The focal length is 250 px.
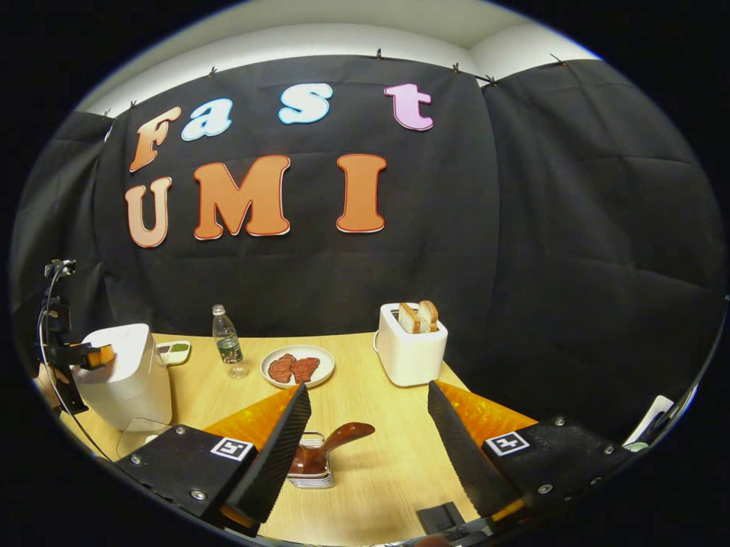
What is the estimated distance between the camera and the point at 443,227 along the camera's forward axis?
0.82m

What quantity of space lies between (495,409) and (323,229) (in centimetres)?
74.2

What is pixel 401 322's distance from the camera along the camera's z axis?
0.54 metres

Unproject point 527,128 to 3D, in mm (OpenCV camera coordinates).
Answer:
(612, -630, 601)

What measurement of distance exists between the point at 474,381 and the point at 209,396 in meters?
1.02

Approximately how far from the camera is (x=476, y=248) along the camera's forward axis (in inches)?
33.66

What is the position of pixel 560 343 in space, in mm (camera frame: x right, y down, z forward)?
(625, 249, 561)

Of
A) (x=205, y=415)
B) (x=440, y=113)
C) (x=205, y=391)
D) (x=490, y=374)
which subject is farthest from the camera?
(x=490, y=374)

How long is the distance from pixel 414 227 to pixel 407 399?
1.981ft

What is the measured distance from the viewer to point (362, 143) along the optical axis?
2.329ft

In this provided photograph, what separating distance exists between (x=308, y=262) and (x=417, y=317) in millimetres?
446

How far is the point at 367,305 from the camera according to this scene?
0.85 metres

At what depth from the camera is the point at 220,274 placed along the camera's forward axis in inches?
29.50

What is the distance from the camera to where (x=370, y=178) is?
74.5 centimetres

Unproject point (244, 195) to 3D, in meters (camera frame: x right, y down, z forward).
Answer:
(-0.395, -0.294, 0.694)

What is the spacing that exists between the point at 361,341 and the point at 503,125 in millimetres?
1099

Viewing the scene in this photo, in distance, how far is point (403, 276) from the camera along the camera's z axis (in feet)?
2.76

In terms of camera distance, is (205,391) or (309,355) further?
(309,355)

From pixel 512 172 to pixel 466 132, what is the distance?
0.812 ft

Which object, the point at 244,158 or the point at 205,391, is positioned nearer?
the point at 205,391

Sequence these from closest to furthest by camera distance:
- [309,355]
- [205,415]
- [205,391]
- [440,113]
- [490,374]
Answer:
[205,415], [205,391], [309,355], [440,113], [490,374]

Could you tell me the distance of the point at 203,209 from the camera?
68.0cm

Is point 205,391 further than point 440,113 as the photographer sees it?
No
